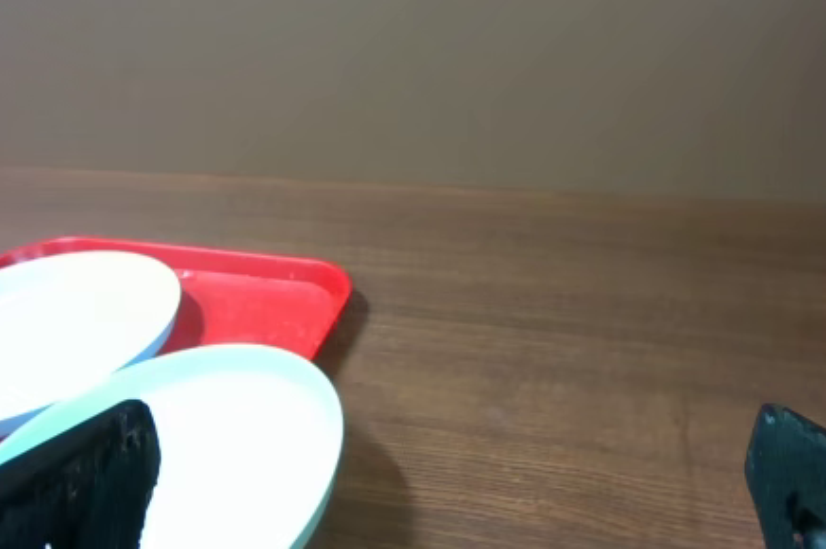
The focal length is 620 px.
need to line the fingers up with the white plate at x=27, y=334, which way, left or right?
The answer is left.
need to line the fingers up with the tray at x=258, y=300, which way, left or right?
The answer is left.
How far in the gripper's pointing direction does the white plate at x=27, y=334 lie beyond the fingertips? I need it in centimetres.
Roughly 26.6 centimetres ahead of the tips.
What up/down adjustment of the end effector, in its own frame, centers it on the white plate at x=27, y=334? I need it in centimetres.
Shift 18.0 centimetres down.
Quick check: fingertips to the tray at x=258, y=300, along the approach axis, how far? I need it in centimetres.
About 30.7 centimetres, forward only.
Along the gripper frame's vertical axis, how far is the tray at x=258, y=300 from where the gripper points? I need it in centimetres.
Shift 17.8 centimetres down.
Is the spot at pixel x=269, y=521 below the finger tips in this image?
Yes.
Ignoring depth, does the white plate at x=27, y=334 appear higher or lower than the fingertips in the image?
The white plate at x=27, y=334 is higher in the image.
